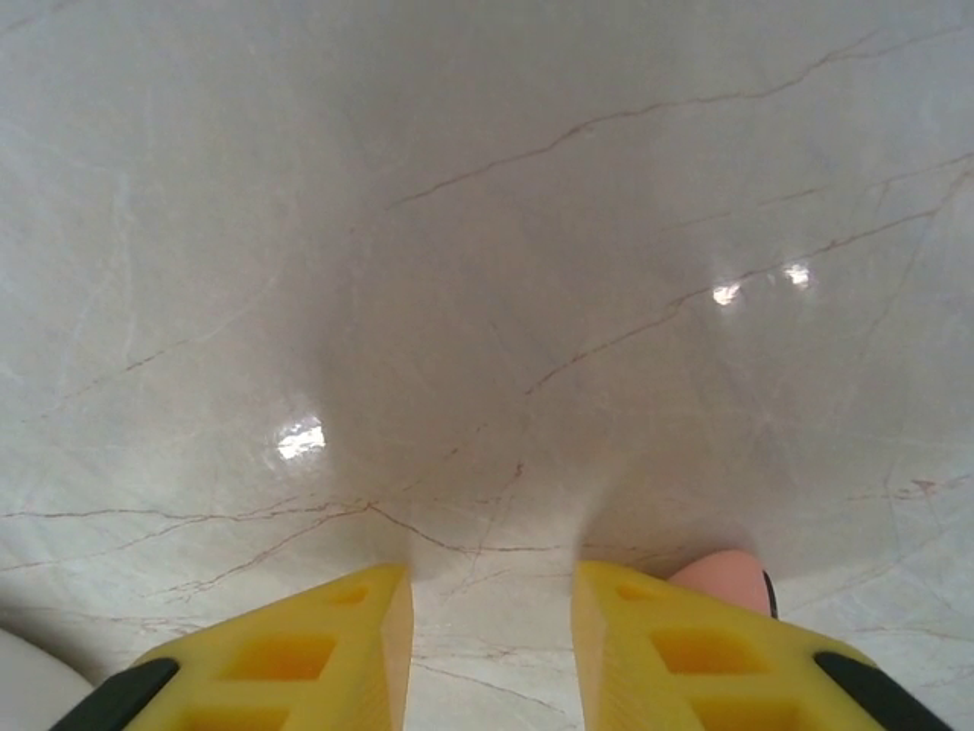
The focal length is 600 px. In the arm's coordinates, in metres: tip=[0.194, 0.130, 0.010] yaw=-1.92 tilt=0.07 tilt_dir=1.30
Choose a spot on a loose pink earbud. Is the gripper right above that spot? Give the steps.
Loose pink earbud: pixel (728, 582)
Spot straight below the gripper: (490, 577)
Offset right in the image ≈ 0.035 m
Offset up in the image ≈ 0.006 m
Image right, in the arm's axes = (cos(yaw), sin(yaw)) = (cos(-1.92), sin(-1.92)) = (-0.342, -0.940)
Image up, in the arm's axes = (-sin(yaw), cos(yaw)) = (0.940, -0.342)
Move = offset right · image right + offset up · image up = 0.035 · (-0.342, -0.940) + 0.006 · (0.940, -0.342) = (-0.006, -0.035) m
New position = tip + move = (0.194, 0.130) + (-0.006, -0.035) = (0.188, 0.095) m
Distance to move = √((-0.006)² + (-0.035)²) = 0.036 m
Lined up (within 0.02 m)? 0.036 ≥ 0.02, so no
